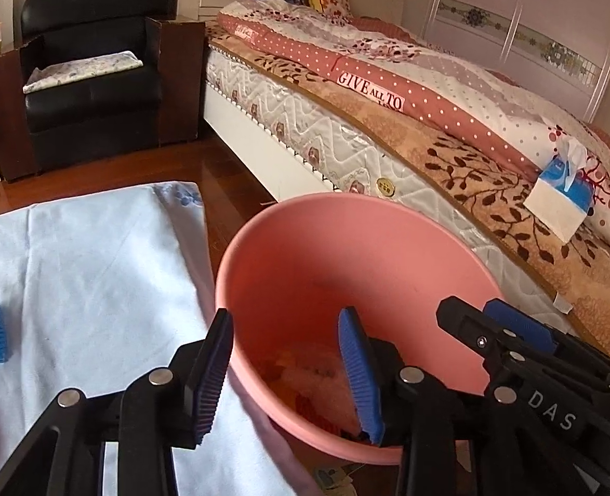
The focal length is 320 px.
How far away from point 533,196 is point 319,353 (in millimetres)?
398

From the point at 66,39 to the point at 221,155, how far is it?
1013mm

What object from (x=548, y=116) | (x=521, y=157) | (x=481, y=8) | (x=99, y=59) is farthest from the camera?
(x=481, y=8)

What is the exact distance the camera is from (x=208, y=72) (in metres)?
1.127

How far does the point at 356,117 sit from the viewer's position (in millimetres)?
606

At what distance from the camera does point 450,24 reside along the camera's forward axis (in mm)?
2237

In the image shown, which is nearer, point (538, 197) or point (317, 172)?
point (538, 197)

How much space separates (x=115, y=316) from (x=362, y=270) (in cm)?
24.3

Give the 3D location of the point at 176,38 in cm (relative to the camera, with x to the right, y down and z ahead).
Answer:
(-47.7, -79.1, 95.3)

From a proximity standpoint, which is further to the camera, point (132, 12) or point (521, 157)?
point (132, 12)

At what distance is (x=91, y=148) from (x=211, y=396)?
1324mm

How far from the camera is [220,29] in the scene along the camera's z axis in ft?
3.624

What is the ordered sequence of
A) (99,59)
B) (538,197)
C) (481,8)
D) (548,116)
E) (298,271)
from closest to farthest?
(298,271)
(538,197)
(548,116)
(99,59)
(481,8)

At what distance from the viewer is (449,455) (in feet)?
0.171

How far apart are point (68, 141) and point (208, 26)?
0.773 m

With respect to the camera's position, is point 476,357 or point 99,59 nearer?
point 476,357

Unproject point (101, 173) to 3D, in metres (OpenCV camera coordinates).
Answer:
(-0.797, -0.288, 1.048)

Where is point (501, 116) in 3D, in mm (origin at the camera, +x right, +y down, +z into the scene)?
(360, -233, 467)

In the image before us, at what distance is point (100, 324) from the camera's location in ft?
0.610

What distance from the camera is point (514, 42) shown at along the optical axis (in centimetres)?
181.6

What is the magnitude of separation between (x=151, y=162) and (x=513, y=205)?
1.234m

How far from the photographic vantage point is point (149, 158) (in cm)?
117.4

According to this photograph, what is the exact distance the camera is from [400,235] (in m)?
0.304
